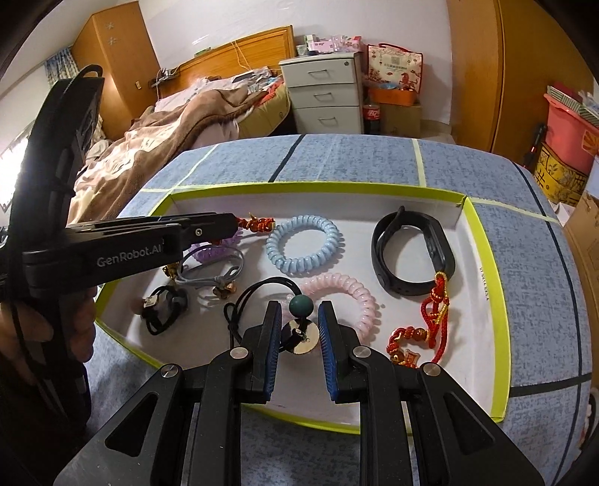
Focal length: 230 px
### Please work out how wide the teal bead at (300,306) is. [millimeters]
13

### Estimate the distance from the camera to the teal bead at (300,306). [millimeters]
120

### How far does the camera sit from the brown blanket at (111,181) (millimeters)?
564

